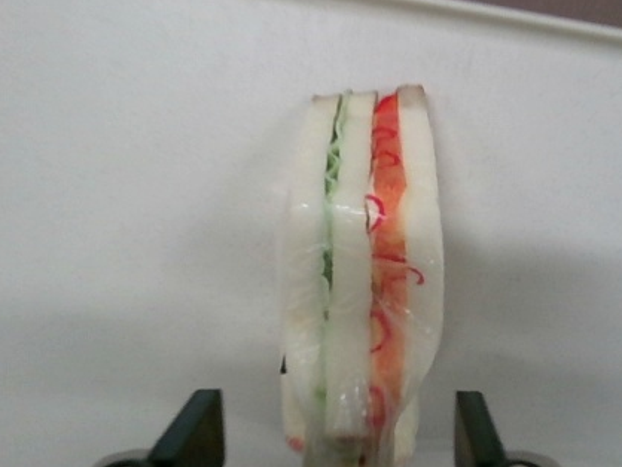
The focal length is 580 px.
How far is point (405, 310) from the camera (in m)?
0.180
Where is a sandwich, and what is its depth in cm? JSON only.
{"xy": [359, 295], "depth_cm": 18.0}
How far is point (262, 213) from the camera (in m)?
0.241
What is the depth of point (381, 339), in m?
0.179
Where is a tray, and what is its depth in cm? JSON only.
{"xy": [85, 161], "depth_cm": 23.7}
